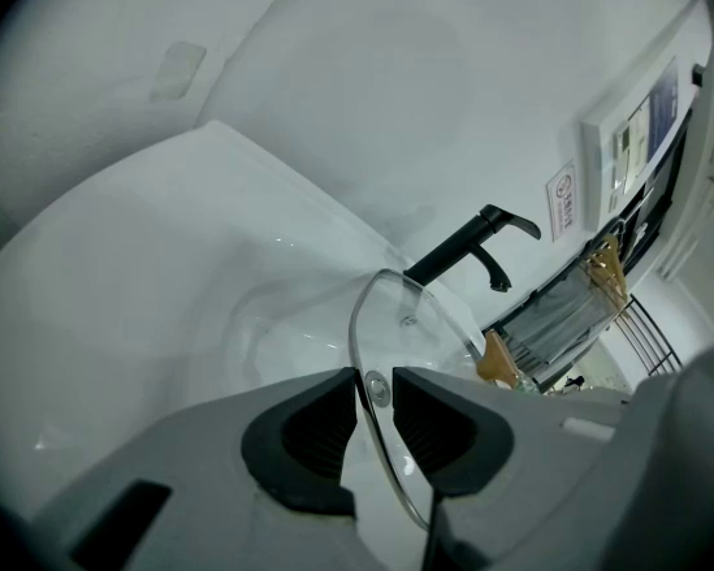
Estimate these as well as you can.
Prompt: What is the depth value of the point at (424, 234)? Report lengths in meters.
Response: 0.371 m

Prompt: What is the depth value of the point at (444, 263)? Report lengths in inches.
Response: 11.4 in

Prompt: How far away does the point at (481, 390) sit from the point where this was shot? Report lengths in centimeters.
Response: 6.5 cm

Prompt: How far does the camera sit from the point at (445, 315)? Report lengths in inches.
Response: 13.1 in

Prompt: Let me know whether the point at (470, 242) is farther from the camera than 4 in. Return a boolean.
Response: True

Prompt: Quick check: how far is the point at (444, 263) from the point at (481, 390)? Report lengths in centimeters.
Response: 25.4 cm

